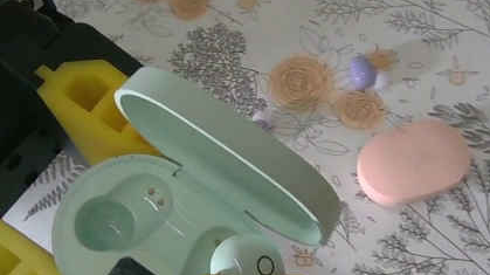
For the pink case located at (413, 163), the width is 4.1cm.
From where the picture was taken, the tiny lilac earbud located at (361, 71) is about 28.1cm away.
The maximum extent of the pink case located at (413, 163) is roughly 6.1cm.
